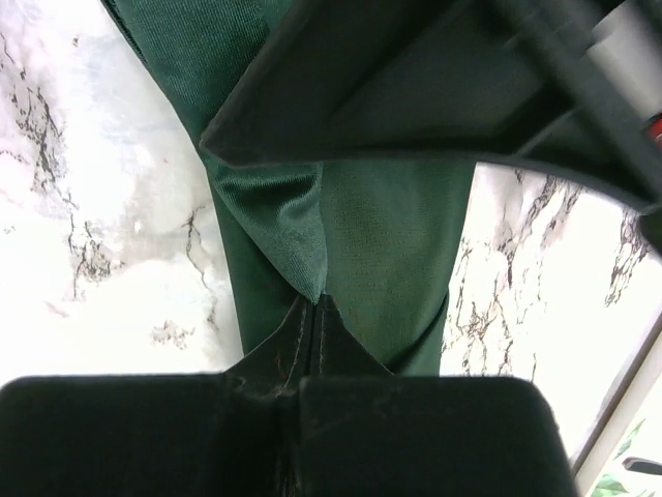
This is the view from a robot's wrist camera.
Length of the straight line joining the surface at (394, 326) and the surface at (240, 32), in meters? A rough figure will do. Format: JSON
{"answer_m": 0.14}
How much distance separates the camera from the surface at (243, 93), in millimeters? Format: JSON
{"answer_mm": 96}
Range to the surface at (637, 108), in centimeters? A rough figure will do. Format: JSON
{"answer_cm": 8}
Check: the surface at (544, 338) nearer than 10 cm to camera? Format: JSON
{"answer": false}
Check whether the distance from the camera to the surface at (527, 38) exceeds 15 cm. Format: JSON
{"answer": false}
